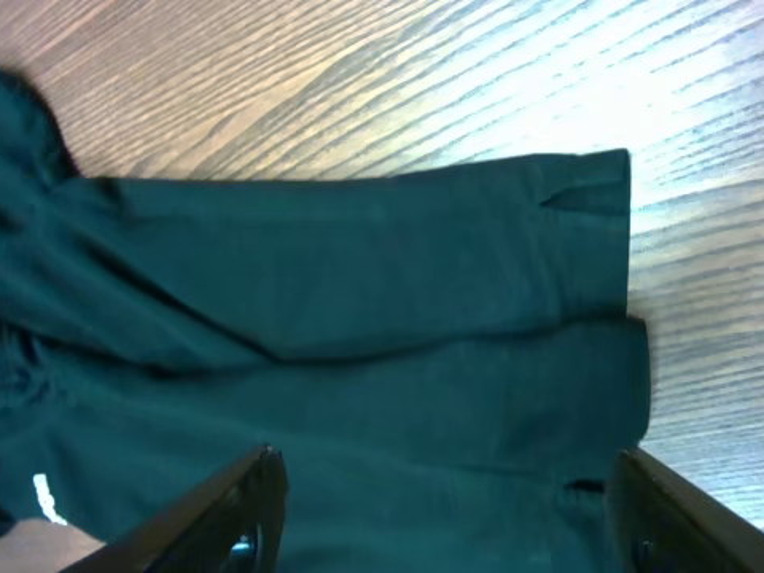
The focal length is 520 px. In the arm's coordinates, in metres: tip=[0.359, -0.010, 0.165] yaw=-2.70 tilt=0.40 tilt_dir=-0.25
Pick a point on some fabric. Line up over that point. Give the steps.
Fabric: pixel (370, 323)
Spot straight below the gripper: (554, 296)
Offset right in the image ≈ -0.103 m
Offset up in the image ≈ -0.024 m
Image right, in the arm's axes = (cos(yaw), sin(yaw)) = (cos(-2.70), sin(-2.70)) = (-0.904, -0.427)
Image up, in the arm's axes = (-sin(yaw), cos(yaw)) = (0.427, -0.904)
Move = offset right × image right + offset up × image up = -0.103 × (-0.904, -0.427) + (-0.024) × (0.427, -0.904) = (0.083, 0.066) m
New position = tip + move = (0.359, -0.010) + (0.083, 0.066) = (0.442, 0.056) m
Length of the move = √(0.083² + 0.066²) = 0.106 m
Already lined up (within 0.02 m)? 0.106 ≥ 0.02, so no
